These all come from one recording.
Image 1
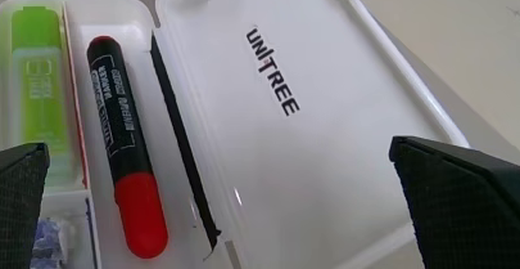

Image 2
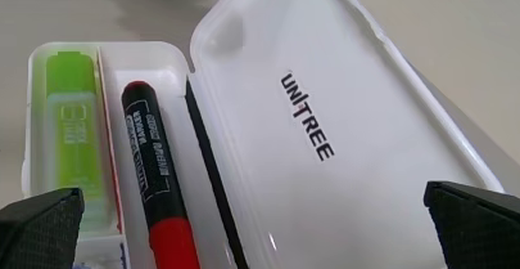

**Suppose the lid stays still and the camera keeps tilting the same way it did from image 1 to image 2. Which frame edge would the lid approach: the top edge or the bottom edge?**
the bottom edge

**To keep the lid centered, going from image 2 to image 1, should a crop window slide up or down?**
up

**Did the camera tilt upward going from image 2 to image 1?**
no

